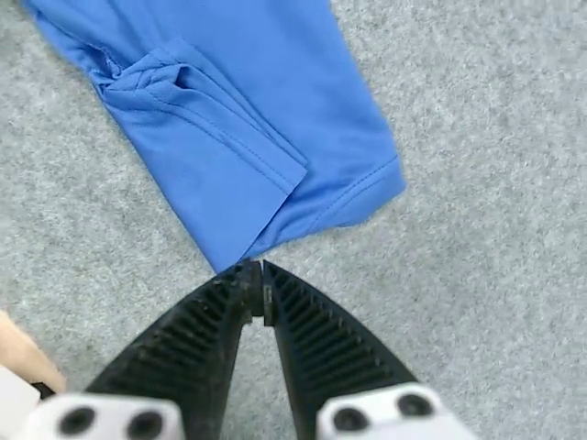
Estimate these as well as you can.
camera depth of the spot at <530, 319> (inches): 13.7
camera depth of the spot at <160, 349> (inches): 3.6
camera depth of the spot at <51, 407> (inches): 2.9
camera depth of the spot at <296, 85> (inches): 10.4
